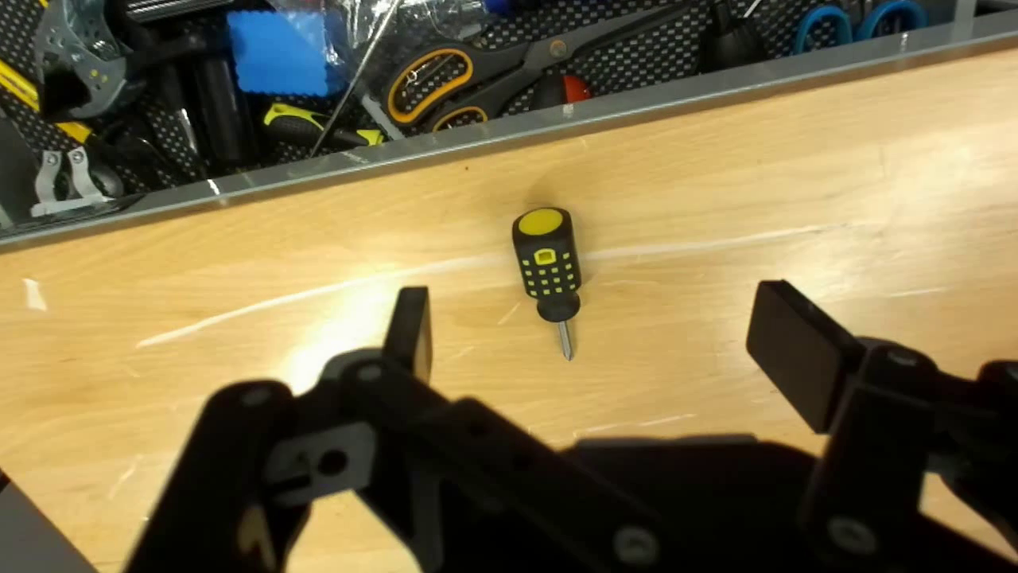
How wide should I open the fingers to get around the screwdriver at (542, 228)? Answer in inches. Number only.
1.3
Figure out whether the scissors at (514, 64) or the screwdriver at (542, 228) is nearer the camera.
screwdriver
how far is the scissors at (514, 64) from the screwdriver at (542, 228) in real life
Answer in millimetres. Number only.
159
